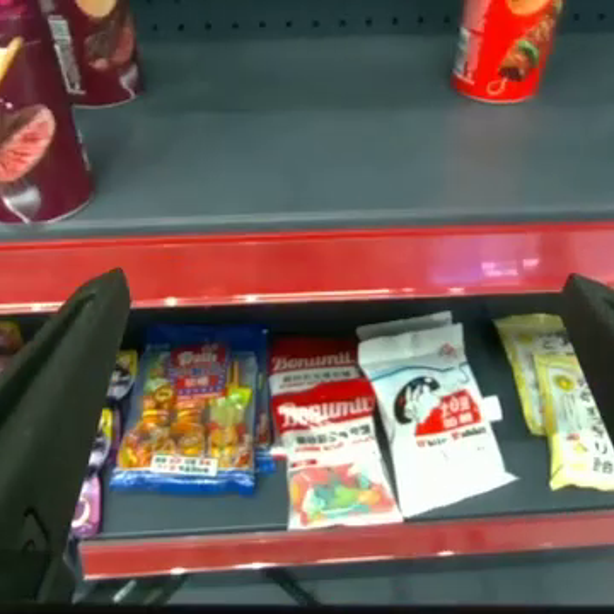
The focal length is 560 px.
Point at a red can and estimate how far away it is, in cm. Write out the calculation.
Position in the image: (505, 33)
Endpoints: (460, 41), (547, 55)
Span in pixels = sqrt((547 - 460)**2 + (55 - 41)**2) = 88 px
Actual span ~ 6.4 cm
Depth = focal length * actual span / span in pixels = 560 * 6.4 / 88 = 40.7 cm
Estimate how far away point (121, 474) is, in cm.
63.5
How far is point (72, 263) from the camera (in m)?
0.310
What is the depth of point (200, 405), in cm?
68.2
